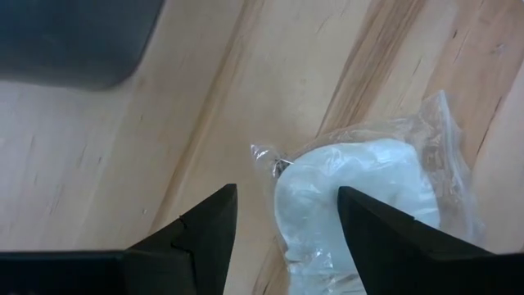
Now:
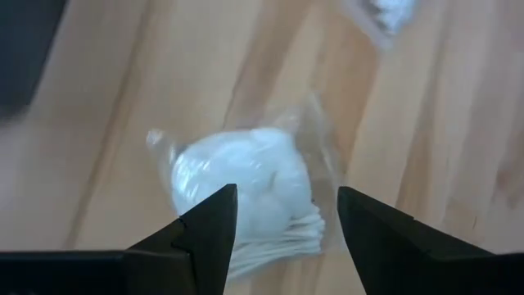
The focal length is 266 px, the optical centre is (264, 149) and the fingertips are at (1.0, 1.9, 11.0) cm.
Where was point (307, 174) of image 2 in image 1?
[435, 197]
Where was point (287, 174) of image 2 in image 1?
[412, 198]
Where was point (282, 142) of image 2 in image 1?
[407, 158]
